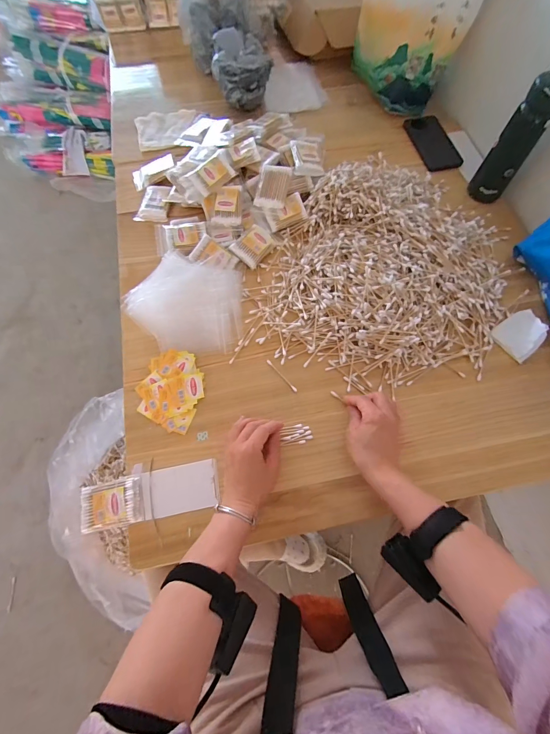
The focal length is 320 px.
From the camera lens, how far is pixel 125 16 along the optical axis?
33.96 inches

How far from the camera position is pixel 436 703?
25.6 centimetres

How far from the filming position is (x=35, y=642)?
2.887ft

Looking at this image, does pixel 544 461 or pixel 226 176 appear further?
pixel 226 176

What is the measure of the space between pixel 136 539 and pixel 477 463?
475 millimetres

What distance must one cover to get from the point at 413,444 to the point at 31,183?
182.0 cm

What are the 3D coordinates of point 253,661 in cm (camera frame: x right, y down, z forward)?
(-2.7, 36.0, 39.7)

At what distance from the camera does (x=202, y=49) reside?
736 millimetres

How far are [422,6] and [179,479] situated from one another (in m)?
0.935

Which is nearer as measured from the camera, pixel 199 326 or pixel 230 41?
pixel 199 326

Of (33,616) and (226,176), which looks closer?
(226,176)

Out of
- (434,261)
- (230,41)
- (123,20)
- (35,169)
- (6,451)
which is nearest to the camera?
(434,261)

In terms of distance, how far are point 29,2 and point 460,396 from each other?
1.936 m

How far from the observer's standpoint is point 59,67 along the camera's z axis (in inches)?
49.13

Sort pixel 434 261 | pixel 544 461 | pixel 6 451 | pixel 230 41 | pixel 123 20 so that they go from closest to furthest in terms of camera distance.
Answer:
pixel 544 461 → pixel 434 261 → pixel 230 41 → pixel 123 20 → pixel 6 451

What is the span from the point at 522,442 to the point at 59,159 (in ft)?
5.933

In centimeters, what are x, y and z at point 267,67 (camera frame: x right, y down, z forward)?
(-1.5, -64.0, 69.4)

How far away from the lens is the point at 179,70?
98.5 centimetres

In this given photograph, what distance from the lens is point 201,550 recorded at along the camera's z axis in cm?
34.2

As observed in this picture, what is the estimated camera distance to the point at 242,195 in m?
0.602

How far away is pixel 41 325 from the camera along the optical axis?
1218 millimetres

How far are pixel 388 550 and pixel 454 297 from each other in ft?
1.268

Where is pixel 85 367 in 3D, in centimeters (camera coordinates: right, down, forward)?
(-65.0, 0.2, 111.6)
